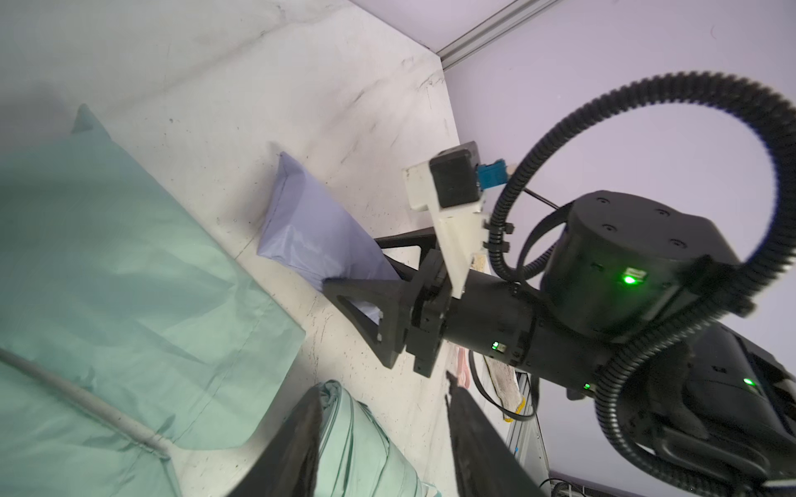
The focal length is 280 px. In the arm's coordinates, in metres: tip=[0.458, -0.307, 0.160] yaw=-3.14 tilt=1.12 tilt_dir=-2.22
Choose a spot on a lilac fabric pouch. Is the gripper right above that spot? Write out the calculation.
Lilac fabric pouch: at (313, 239)
Going straight down, the gripper lands at: (222, 378)
Offset right in the image ≈ 0.026 m
Offset up in the image ≈ 0.085 m
Image right, in the arm's axes = (cos(yaw), sin(yaw)) = (cos(-3.14), sin(-3.14)) = (-1.000, -0.002)
Image up, in the arm's axes = (-sin(yaw), cos(yaw)) = (0.002, -1.000)
Move = offset right * image right + offset up * image up = 0.026 * (-1.000, -0.002) + 0.085 * (0.002, -1.000) = (-0.026, -0.085) m
New position = tip + move = (0.458, -0.307) + (-0.026, -0.085) = (0.432, -0.392) m
Distance to move = sqrt((-0.026)^2 + (-0.085)^2) = 0.089 m
Lined up (within 0.02 m)? 0.089 >= 0.02, so no
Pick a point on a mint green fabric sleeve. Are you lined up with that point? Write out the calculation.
Mint green fabric sleeve: at (131, 307)
Going straight down, the gripper lands at: (222, 378)
Offset right in the image ≈ -0.053 m
Offset up in the image ≈ 0.036 m
Image right, in the arm's axes = (cos(yaw), sin(yaw)) = (cos(-3.14), sin(-3.14)) = (-1.000, -0.002)
Image up, in the arm's axes = (-sin(yaw), cos(yaw)) = (0.002, -1.000)
Move = offset right * image right + offset up * image up = -0.053 * (-1.000, -0.002) + 0.036 * (0.002, -1.000) = (0.053, -0.036) m
New position = tip + move = (0.458, -0.307) + (0.053, -0.036) = (0.511, -0.343) m
Distance to move = sqrt(0.053^2 + (-0.036)^2) = 0.064 m
Lined up (within 0.02 m)? 0.064 >= 0.02, so no
